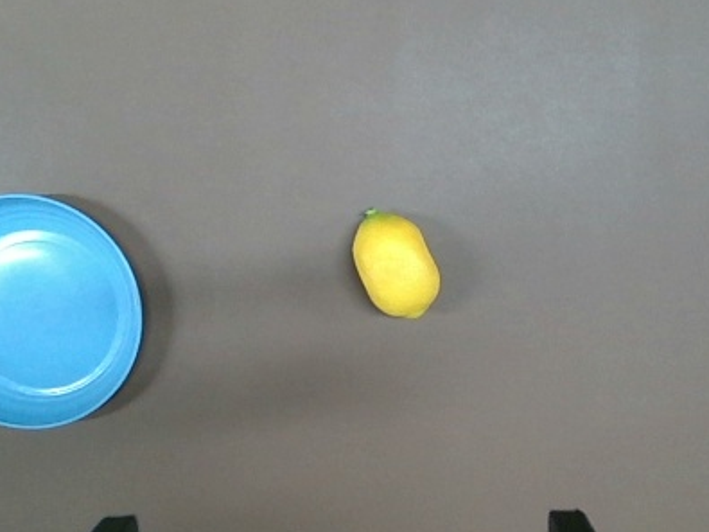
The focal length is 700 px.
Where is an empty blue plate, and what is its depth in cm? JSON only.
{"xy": [26, 310], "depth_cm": 59.1}
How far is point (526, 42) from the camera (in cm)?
56.5
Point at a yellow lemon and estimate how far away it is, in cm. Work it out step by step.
Position in the image: (395, 263)
Edges: (368, 211), (421, 317)
Size in pixels = √((421 − 368)² + (317 − 211)²) = 119 px
True size ≈ 9.4 cm
Distance from the camera = focal length × true size / size in pixels = 700 × 9.4 / 119 = 55.3 cm
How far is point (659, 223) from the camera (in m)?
0.581
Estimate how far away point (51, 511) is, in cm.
62.4
